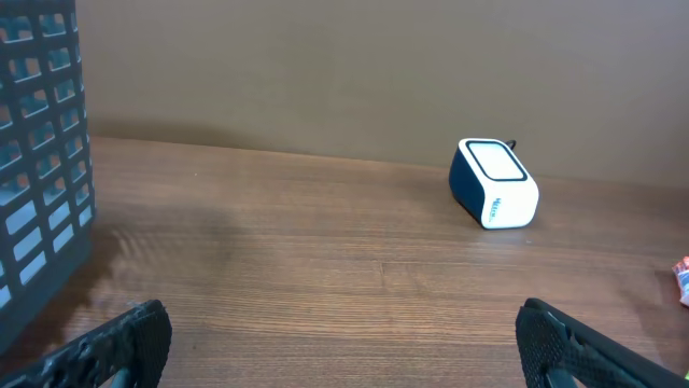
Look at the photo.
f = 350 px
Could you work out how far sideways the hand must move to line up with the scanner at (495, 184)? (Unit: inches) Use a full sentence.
To line the gripper up with the scanner at (495, 184), it needs to move 7.7 inches right.

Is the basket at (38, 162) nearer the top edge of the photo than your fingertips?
Yes.

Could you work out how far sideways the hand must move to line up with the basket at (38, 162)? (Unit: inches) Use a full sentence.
To line the gripper up with the basket at (38, 162), it needs to move 8.6 inches left.

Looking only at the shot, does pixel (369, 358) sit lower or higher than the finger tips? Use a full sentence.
In the shot, pixel (369, 358) appears lower than the finger tips.

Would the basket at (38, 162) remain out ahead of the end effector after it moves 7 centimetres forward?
Yes.

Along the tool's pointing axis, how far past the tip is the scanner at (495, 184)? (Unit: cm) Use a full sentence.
Along where the gripper points, the separation between its tips and the scanner at (495, 184) is 34.8 centimetres.

